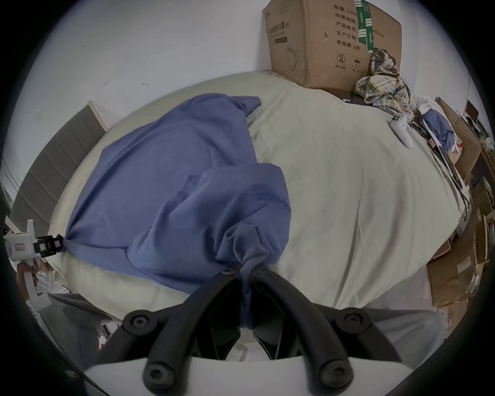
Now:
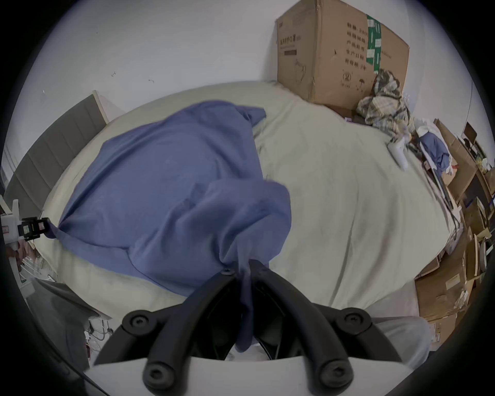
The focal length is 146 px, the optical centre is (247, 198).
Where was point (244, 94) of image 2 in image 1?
[238, 86]
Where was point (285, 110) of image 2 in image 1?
[280, 97]
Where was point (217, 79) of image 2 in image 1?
[210, 75]
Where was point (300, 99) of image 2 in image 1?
[295, 85]
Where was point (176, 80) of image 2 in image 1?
[169, 80]
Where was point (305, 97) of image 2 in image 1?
[301, 82]
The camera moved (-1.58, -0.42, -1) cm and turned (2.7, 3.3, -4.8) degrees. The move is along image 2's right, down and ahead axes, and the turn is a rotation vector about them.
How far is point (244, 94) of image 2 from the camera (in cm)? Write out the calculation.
Match in image 1: (238, 86)
Lens distortion: too large to triangulate
Depth by eye ~ 50.9 cm
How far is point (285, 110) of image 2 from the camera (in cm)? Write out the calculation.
Match in image 1: (280, 97)
Lens distortion: too large to triangulate
Depth by eye ~ 37.6 cm
